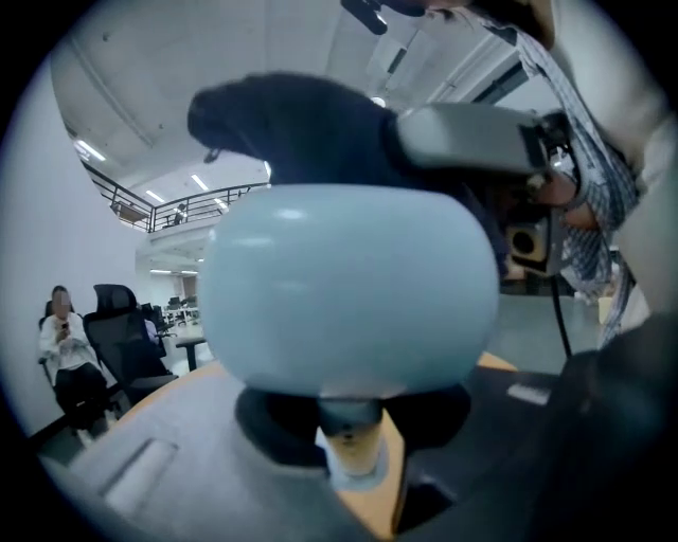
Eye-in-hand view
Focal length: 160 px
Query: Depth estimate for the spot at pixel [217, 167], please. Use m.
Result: about 3.668 m
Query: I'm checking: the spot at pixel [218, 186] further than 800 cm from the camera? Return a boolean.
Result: false
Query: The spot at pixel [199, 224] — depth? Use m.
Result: about 2.689 m
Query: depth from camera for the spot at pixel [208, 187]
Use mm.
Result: about 4275 mm
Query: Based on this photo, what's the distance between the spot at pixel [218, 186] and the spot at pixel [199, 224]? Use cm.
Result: about 295.3 cm
